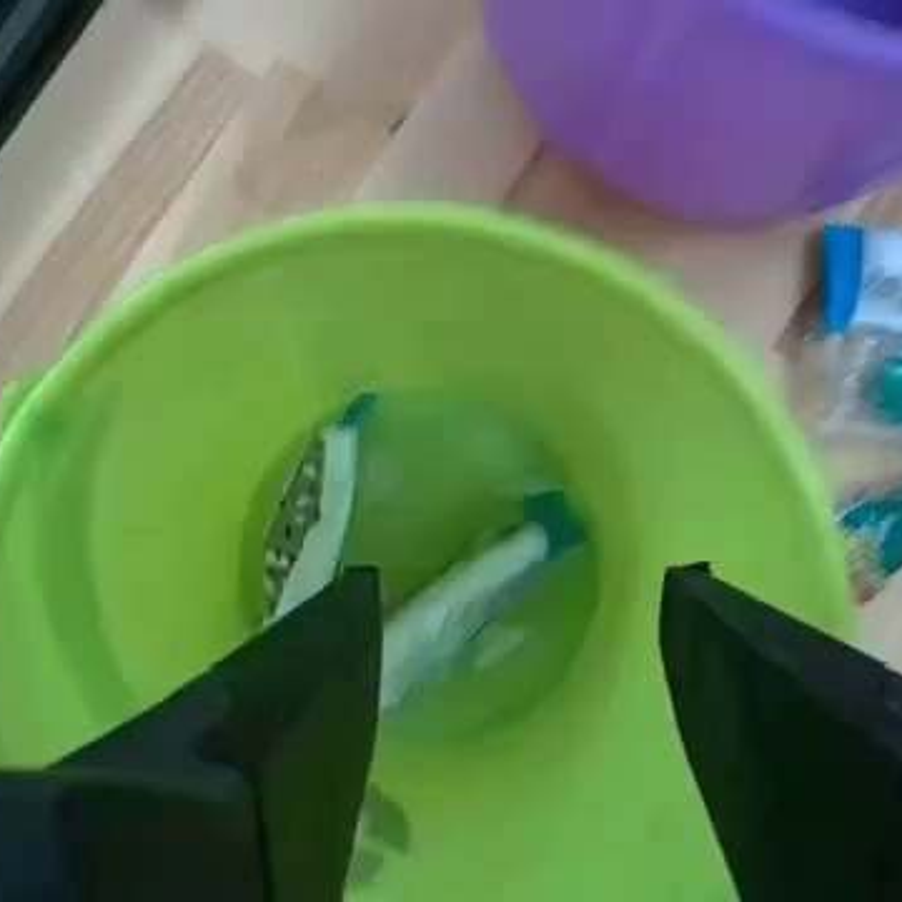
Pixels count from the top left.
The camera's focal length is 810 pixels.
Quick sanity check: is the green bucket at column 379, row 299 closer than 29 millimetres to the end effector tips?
Nope.
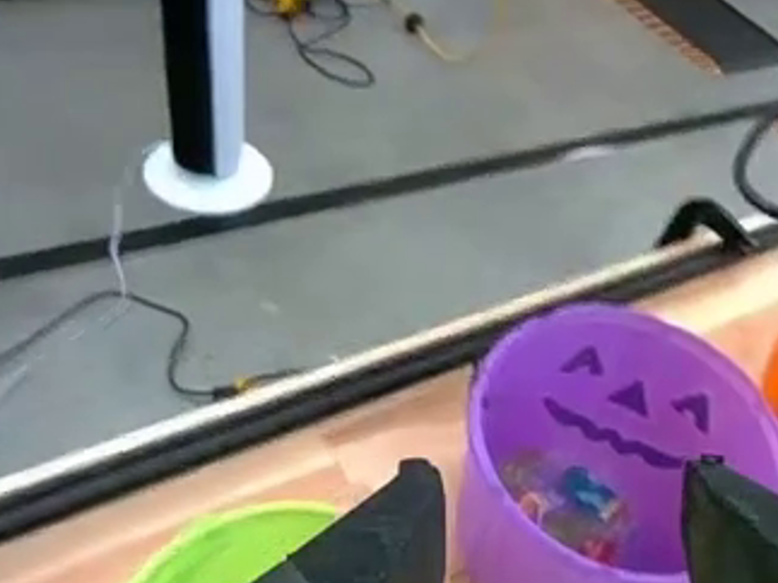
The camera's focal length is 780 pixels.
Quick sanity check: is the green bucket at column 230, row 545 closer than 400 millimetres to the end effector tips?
Yep.
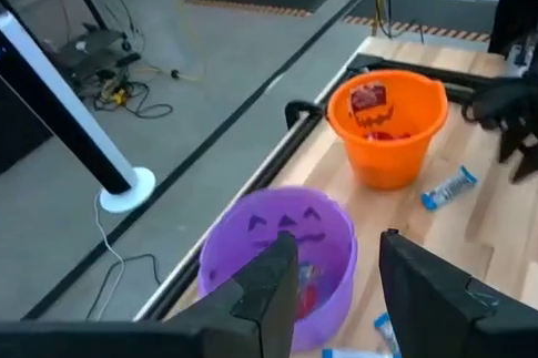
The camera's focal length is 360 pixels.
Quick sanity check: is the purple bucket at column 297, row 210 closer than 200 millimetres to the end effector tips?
Nope.
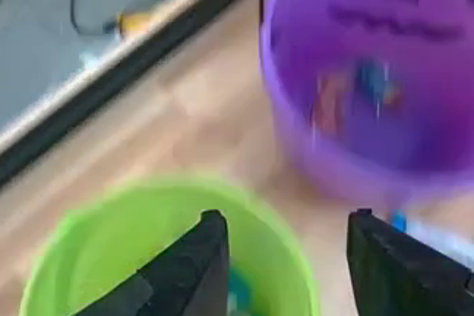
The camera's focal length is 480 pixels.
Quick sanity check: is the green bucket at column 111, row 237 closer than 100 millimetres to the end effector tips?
Nope.
